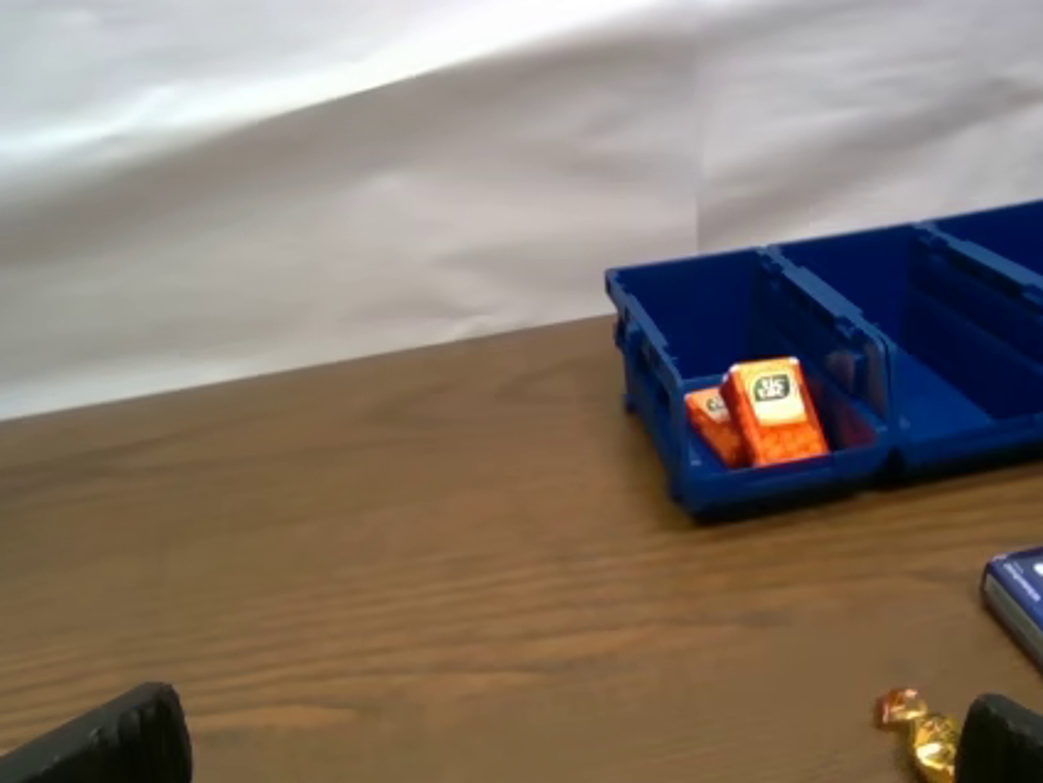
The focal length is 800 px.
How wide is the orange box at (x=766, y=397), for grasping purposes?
About 0.038 metres.
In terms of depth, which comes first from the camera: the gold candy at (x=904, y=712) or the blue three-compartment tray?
The gold candy.
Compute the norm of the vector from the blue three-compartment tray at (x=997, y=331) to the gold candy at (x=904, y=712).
About 0.241 metres.
